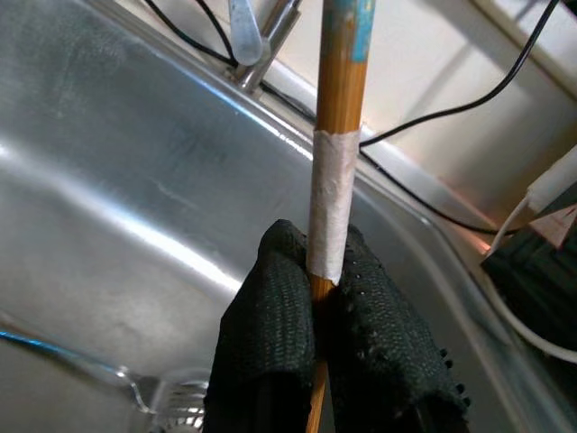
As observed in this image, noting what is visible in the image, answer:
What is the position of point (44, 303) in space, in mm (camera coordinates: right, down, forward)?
(-189, 71, 276)

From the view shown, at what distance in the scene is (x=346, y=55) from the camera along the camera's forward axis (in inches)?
2.21

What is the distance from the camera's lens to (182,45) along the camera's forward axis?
0.366m

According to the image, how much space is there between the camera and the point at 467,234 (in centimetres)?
45.1

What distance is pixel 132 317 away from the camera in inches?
12.10

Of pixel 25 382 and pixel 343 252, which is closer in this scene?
pixel 343 252

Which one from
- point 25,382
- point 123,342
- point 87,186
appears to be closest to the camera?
point 25,382

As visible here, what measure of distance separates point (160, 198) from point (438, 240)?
28.6cm

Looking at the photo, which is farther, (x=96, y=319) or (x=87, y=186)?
(x=87, y=186)

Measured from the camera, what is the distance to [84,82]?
12.29 inches

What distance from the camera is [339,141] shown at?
0.062 meters

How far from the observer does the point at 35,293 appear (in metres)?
0.277

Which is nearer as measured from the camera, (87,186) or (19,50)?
(19,50)

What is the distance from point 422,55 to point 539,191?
19.0 centimetres

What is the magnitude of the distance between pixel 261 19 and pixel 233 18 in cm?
9.4

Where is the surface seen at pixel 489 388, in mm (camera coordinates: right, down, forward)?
(123, 109, 219)

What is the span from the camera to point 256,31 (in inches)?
12.10

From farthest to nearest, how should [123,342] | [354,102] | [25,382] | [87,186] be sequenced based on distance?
[87,186]
[123,342]
[25,382]
[354,102]

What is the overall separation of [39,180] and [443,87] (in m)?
0.435

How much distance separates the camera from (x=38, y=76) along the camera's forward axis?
0.997 feet

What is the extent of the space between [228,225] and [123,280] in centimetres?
11.2

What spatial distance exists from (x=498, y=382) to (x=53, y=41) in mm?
412

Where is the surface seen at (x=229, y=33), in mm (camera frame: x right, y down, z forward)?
(-64, -193, 387)
